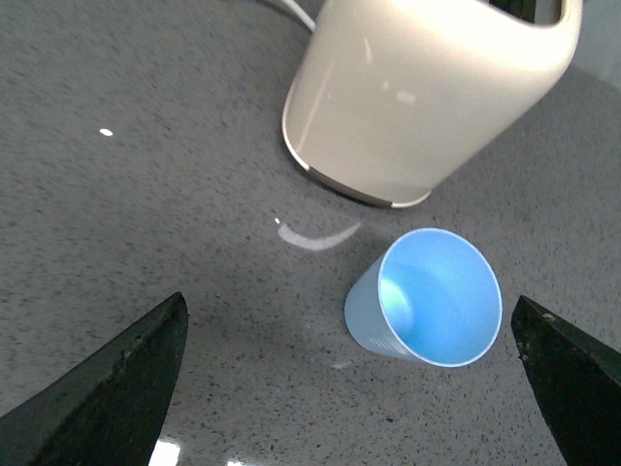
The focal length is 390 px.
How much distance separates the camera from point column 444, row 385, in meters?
Its depth is about 0.281 m.
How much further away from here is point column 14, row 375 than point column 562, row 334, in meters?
Around 0.130 m, I think.
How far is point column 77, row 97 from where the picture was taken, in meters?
I'd estimate 0.282 m.
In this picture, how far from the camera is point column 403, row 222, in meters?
It's roughly 0.323 m from the lens.
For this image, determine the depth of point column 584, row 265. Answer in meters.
0.362 m or so.
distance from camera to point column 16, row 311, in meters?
It's about 0.224 m away.
